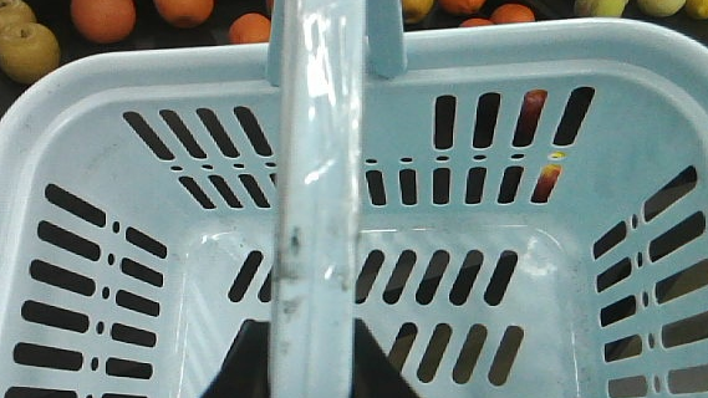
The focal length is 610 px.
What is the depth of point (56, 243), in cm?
26.8
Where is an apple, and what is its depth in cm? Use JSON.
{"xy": [26, 46], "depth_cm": 82.0}
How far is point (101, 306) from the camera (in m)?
0.284
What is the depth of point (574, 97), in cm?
25.7
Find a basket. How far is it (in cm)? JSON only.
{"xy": [533, 282], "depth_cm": 31.3}
